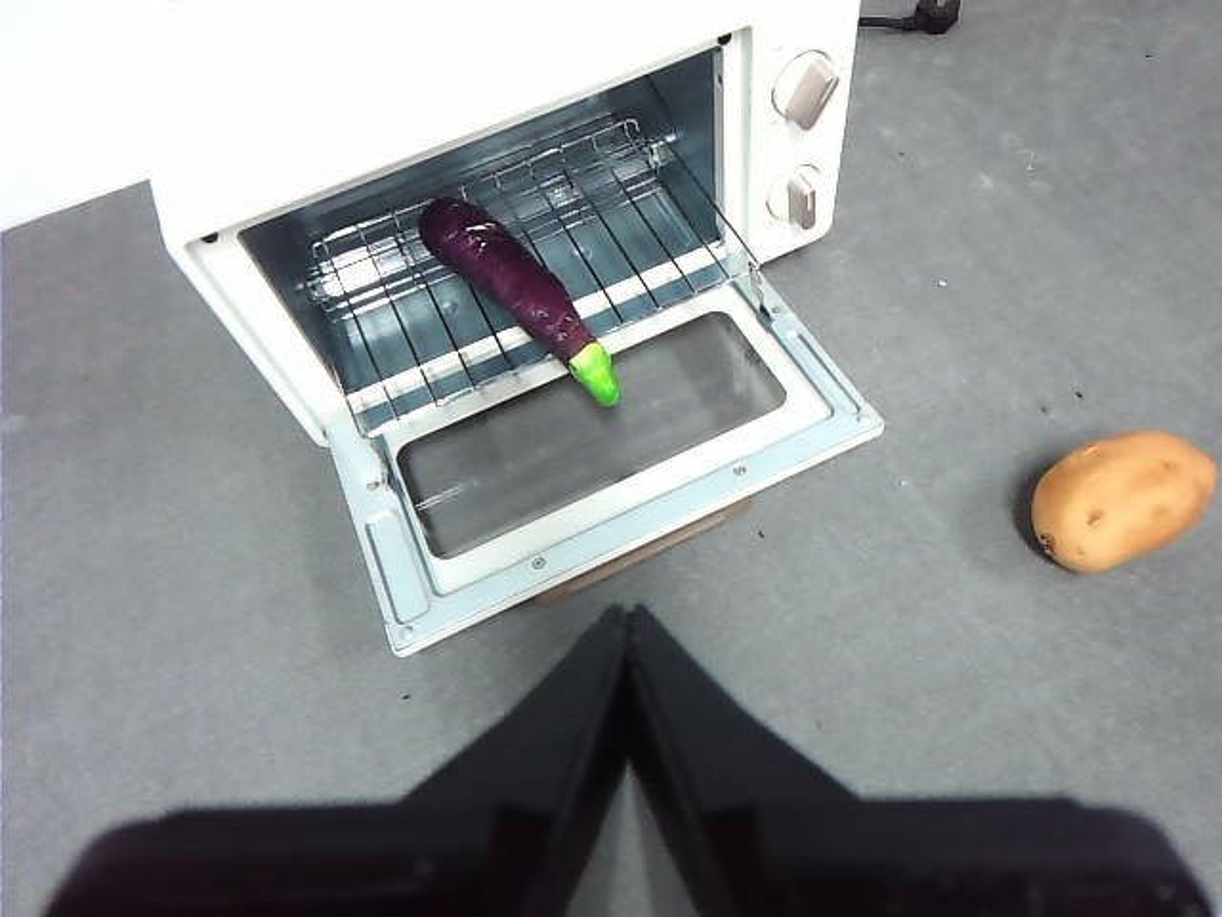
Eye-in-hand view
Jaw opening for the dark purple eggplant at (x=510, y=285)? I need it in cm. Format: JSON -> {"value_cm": 3.2}
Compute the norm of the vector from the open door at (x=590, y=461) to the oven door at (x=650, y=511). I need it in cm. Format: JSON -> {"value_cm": 9.0}
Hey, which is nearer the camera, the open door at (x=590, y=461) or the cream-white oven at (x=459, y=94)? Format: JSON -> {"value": "cream-white oven"}
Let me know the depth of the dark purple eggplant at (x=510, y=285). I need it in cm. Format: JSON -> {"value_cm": 47.2}
